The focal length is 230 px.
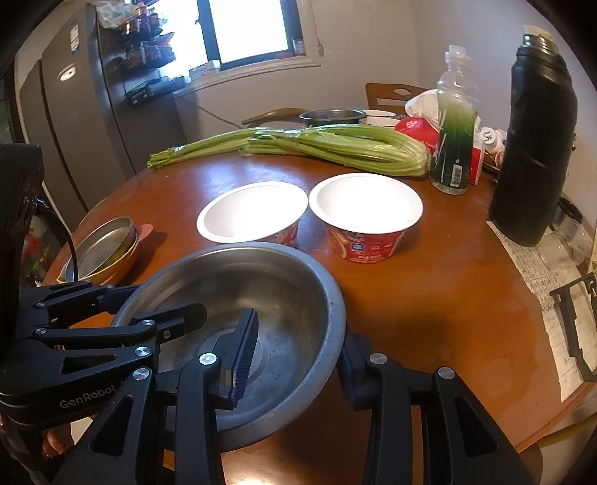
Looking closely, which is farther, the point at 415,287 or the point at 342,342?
the point at 415,287

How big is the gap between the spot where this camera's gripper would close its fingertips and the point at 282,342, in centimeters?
2.5

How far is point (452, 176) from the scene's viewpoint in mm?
267

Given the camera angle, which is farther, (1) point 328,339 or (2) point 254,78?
(2) point 254,78

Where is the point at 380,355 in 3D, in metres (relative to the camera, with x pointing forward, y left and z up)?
(0.080, -0.033, -0.039)

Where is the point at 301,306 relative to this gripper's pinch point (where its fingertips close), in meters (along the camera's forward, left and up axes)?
(0.010, -0.003, 0.005)

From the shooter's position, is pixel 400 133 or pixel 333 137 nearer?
pixel 400 133

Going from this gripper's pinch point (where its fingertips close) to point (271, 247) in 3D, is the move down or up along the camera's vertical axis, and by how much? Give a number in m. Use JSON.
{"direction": "up", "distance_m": 0.041}

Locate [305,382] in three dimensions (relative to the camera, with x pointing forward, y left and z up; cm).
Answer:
(7.8, -0.4, -4.9)

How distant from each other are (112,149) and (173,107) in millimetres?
615

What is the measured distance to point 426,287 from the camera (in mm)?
186

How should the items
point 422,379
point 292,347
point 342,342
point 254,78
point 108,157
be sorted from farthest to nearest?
point 254,78 → point 108,157 → point 292,347 → point 342,342 → point 422,379

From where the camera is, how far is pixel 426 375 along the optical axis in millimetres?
71

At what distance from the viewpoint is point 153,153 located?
3.232 ft

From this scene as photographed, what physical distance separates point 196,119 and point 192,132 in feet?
0.315

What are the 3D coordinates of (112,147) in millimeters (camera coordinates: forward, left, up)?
(691, 803, 472)

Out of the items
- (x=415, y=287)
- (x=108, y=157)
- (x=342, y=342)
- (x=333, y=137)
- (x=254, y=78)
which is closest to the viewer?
(x=342, y=342)

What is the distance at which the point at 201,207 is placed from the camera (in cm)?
34.9

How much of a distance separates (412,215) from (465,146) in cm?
18.6

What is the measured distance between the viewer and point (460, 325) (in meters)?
0.152

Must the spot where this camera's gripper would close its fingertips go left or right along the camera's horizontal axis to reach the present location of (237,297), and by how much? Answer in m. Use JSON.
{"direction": "left", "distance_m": 0.043}

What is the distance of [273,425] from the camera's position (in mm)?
66

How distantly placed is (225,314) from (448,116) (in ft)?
1.170

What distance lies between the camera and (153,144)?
0.974 meters

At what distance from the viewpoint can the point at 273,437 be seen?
0.384 feet

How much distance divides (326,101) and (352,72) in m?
0.256

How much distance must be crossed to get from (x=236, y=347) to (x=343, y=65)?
4.839 ft
